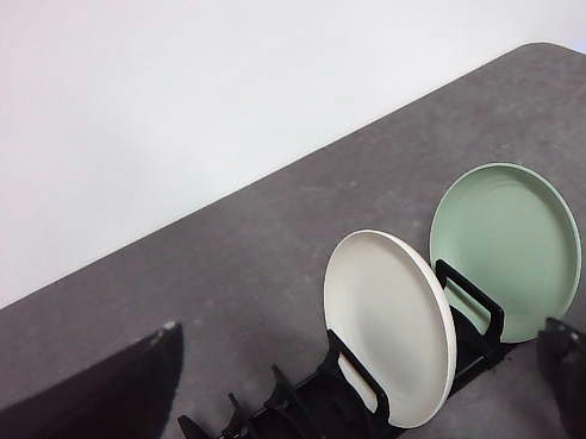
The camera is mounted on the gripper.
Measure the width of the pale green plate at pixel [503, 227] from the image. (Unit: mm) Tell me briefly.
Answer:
Measured across, the pale green plate at pixel [503, 227] comes to 188 millimetres.
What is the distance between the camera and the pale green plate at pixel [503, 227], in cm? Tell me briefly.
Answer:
The camera is separated from the pale green plate at pixel [503, 227] by 62.6 centimetres.
